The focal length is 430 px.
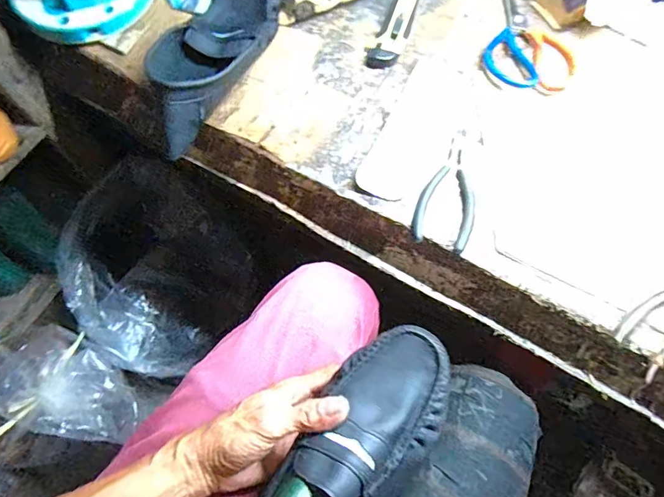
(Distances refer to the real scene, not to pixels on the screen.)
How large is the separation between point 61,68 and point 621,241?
748 mm

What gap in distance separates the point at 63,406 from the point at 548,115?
768mm

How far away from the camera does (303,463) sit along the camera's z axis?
34.8cm

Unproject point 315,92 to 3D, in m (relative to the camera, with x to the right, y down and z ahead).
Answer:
(-0.020, -0.189, 0.520)

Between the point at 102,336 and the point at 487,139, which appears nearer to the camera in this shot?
the point at 487,139

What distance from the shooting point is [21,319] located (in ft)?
2.67

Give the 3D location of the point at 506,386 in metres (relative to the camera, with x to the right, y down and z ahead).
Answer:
(0.184, 0.146, 0.475)

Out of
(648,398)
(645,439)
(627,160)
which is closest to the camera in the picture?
(648,398)

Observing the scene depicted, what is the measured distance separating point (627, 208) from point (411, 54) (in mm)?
298

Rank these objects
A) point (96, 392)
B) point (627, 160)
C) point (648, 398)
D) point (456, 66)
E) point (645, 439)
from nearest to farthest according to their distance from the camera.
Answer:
point (648, 398) < point (627, 160) < point (456, 66) < point (96, 392) < point (645, 439)

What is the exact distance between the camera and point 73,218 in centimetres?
77.6

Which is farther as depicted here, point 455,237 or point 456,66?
point 456,66

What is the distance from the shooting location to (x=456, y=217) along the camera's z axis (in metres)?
0.46

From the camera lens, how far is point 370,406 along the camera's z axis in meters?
0.37

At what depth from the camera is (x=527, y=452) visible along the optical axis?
17.63 inches

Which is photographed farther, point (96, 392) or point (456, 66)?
point (96, 392)

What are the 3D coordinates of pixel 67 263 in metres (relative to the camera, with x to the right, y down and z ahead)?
(-0.512, 0.029, 0.809)

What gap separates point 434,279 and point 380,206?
0.10 m

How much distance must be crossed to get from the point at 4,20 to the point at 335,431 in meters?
0.62

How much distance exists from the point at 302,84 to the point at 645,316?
1.402ft

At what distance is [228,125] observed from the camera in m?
0.50

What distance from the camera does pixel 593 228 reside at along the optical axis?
45.8 cm

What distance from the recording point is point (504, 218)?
45.8 centimetres
